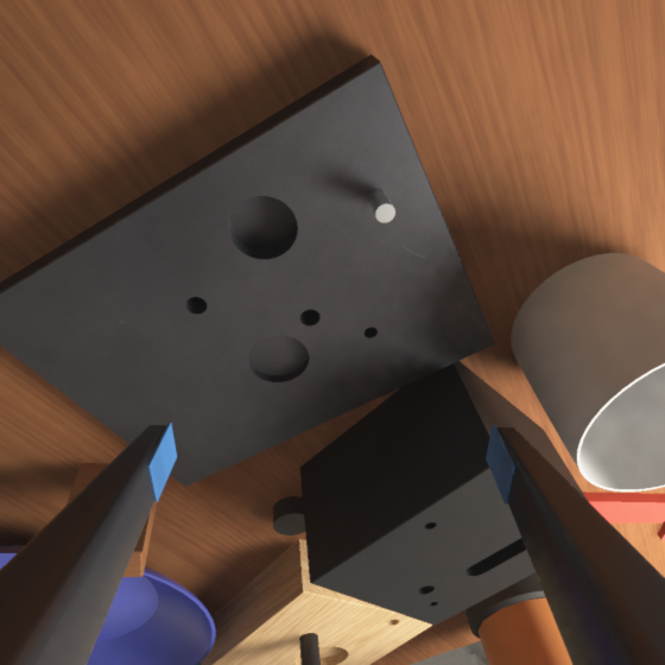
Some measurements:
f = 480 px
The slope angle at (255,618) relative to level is 90 degrees.
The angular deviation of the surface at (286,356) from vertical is 90 degrees.
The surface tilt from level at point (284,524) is 1 degree.
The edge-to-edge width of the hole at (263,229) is 24 mm.
